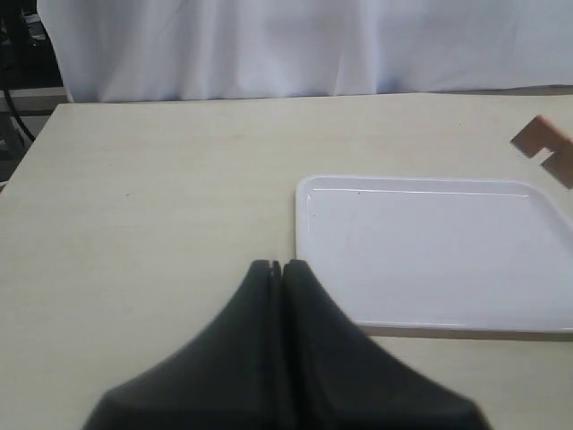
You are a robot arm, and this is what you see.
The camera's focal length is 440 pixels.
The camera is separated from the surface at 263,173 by 49.4 centimeters.
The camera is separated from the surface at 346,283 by 35.2 centimeters.
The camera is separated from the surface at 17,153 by 70.8 centimeters.
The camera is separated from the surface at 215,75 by 63.8 centimeters.
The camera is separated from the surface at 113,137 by 55.8 centimeters.
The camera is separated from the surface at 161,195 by 45.5 centimeters.
